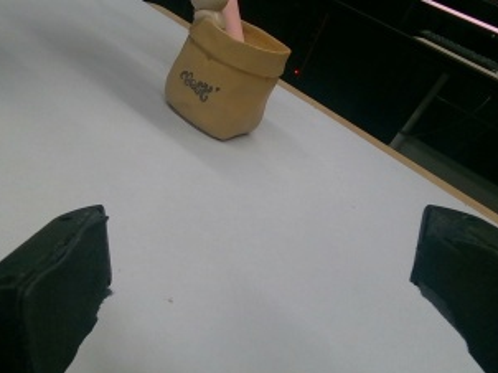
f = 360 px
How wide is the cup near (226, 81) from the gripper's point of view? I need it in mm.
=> I'd say 78 mm.
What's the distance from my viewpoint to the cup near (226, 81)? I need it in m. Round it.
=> Approximately 0.26 m.
